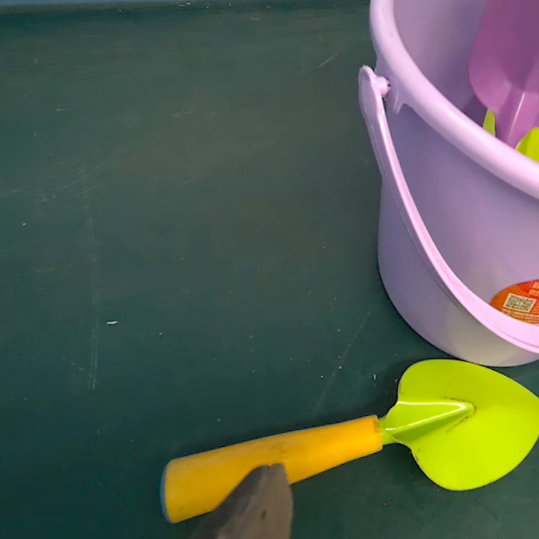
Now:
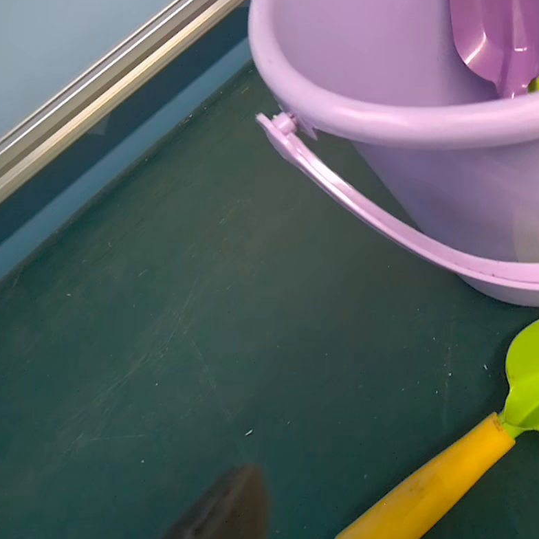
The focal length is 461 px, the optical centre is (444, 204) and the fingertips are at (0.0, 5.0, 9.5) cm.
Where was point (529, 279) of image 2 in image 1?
[482, 315]
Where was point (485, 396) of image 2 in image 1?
[365, 400]
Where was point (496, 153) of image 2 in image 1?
[500, 192]
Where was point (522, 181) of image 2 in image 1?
[506, 230]
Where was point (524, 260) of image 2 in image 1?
[481, 299]
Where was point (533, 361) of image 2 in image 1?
[422, 390]
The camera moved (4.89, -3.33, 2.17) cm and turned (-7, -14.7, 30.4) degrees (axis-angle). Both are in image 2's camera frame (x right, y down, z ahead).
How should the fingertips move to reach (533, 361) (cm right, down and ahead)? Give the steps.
In image 1: (422, 390)
Lens distortion: small, but non-square pixels can throw off triangulation
Depth ≈ 23.1 cm
Right of the camera ≈ 4.5 cm
Down from the camera ≈ 7.3 cm
Offset = (right, down, depth) - fingertips = (4.5, 7.3, 23.1) - (0.0, 5.0, 9.5) = (4.5, 2.3, 13.6) cm
Between the fingers? no
